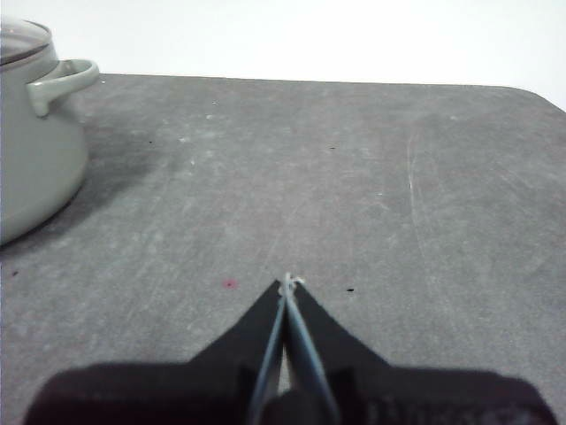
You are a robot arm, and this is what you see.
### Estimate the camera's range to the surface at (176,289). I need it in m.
0.29

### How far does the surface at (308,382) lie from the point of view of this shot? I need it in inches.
4

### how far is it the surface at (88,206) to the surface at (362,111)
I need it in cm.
41

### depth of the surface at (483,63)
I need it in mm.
700

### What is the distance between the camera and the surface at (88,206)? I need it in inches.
15

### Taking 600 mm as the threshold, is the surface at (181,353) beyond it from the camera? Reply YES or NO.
NO

